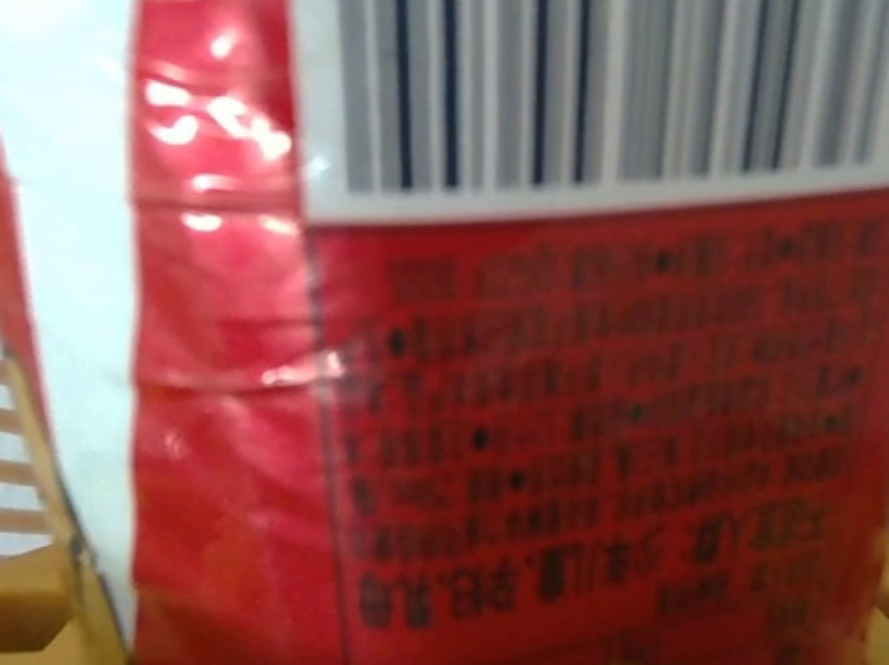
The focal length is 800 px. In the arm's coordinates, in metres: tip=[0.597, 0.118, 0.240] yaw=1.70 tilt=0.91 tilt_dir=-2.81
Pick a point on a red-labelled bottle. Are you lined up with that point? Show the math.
Red-labelled bottle: pixel (529, 418)
Going straight down, the gripper lands at: (475, 544)
Offset right in the picture: about 0.017 m
Offset up in the picture: about 0.003 m
Picture right, in the arm's axes = (cos(yaw), sin(yaw)) = (cos(1.70), sin(1.70)) = (-0.129, 0.992)
Picture up, in the arm's axes = (-sin(yaw), cos(yaw)) = (-0.992, -0.129)
Move = offset right * picture right + offset up * picture up = 0.017 * (-0.129, 0.992) + 0.003 * (-0.992, -0.129) = (-0.005, 0.016) m
New position = tip + move = (0.597, 0.118) + (-0.005, 0.016) = (0.592, 0.134) m
Length of the move = sqrt((-0.005)^2 + 0.016^2) = 0.017 m
Lined up (within 0.02 m)? 0.017 < 0.02, so yes
